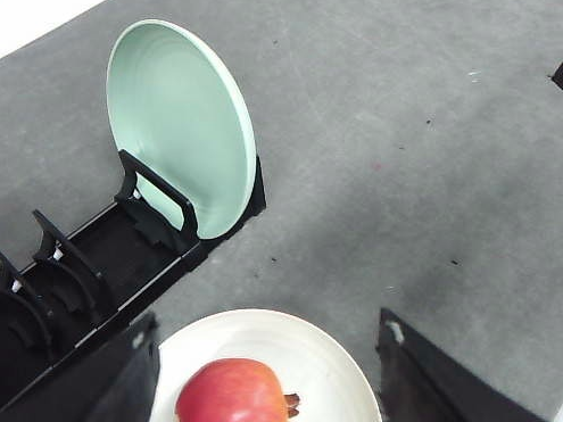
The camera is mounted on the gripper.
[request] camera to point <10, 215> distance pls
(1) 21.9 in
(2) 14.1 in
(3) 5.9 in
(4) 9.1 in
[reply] (1)
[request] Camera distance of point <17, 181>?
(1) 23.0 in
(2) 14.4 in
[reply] (1)
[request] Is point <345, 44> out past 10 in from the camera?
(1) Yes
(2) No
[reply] (1)
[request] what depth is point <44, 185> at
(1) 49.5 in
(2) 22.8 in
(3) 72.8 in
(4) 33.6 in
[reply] (2)
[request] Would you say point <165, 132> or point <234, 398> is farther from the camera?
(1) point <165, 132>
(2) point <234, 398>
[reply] (1)
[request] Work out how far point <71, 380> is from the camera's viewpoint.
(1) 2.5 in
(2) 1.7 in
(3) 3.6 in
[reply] (3)
